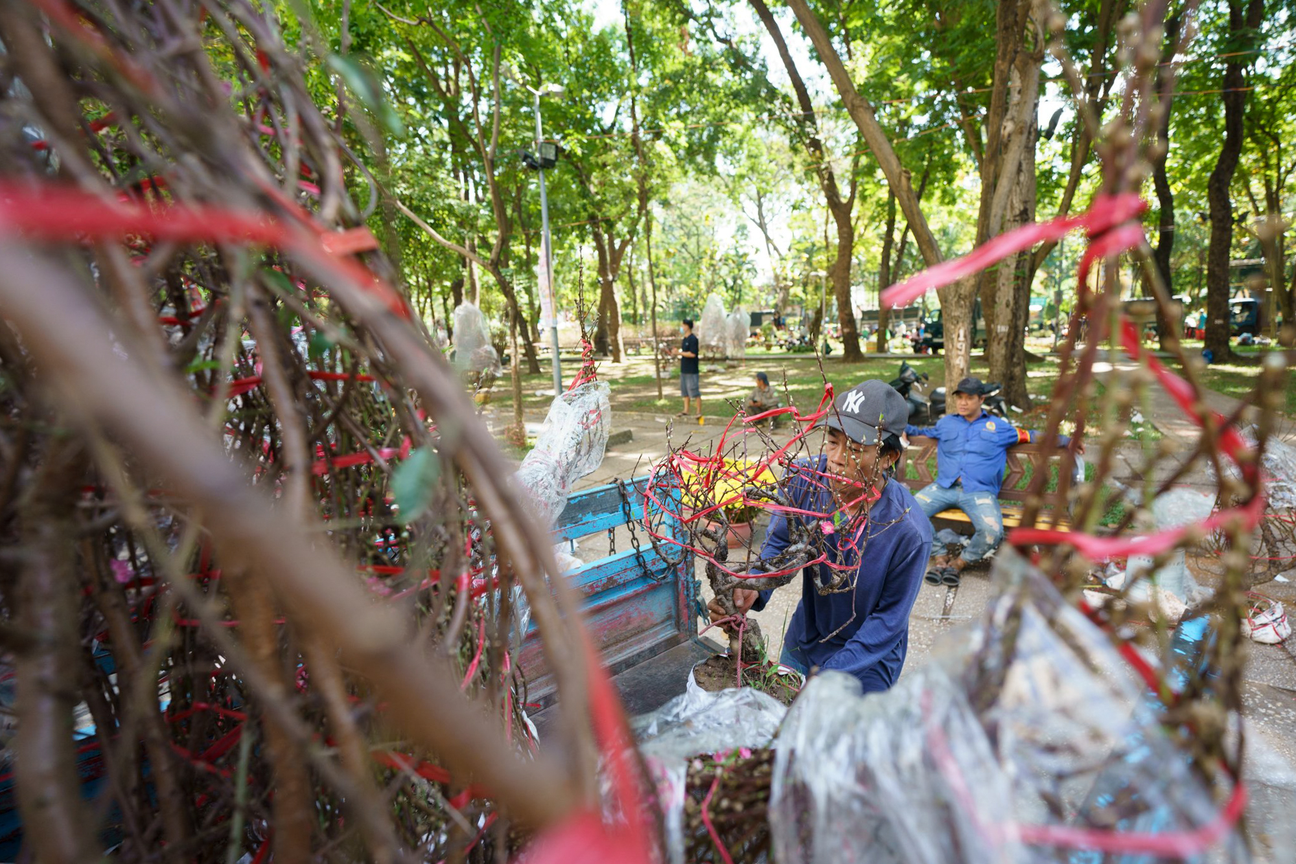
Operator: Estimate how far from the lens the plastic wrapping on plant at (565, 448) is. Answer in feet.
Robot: 7.7ft
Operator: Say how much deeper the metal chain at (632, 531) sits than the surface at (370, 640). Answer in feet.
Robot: 5.1ft
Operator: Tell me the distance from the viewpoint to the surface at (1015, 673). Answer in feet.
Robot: 2.6ft
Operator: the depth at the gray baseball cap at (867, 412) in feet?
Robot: 6.4ft
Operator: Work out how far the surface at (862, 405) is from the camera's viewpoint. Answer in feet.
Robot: 6.5ft
